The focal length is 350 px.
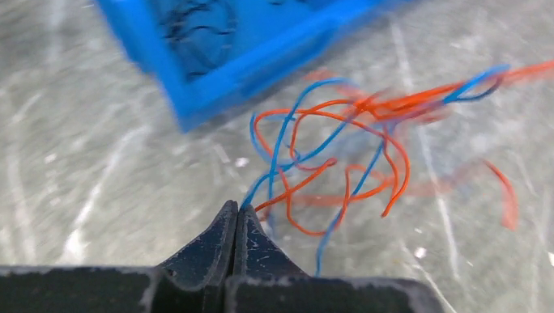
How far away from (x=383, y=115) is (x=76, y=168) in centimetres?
22.3

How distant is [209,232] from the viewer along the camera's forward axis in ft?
0.342

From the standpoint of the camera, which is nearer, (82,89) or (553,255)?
(82,89)

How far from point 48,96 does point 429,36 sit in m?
0.294

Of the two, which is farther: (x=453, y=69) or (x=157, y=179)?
(x=453, y=69)

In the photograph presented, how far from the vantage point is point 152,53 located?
15.8 centimetres

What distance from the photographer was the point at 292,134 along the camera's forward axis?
0.256 metres

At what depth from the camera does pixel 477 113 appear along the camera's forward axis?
0.938ft

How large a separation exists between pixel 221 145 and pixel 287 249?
8.5 centimetres

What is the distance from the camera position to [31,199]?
21.5cm

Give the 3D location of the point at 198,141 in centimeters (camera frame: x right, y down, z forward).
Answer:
(-5.5, -1.1, 24.3)

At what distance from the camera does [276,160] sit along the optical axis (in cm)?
24.9

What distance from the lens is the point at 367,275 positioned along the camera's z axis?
24.2 cm

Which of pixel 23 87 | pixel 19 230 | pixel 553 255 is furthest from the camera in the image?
pixel 553 255

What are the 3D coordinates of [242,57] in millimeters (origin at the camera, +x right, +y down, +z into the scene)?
(-20, -57, 202)

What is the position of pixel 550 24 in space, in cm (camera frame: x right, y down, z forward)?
(23.5, -11.4, 31.9)

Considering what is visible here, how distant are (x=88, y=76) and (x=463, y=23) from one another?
11.82 inches

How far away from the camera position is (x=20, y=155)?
220mm

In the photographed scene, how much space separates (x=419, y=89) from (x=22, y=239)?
301mm

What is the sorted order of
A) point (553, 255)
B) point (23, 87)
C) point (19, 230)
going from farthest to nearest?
point (553, 255), point (23, 87), point (19, 230)

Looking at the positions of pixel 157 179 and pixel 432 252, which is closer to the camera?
pixel 157 179

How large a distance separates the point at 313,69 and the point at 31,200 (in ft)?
0.711

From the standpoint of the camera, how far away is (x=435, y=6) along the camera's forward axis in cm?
30.3
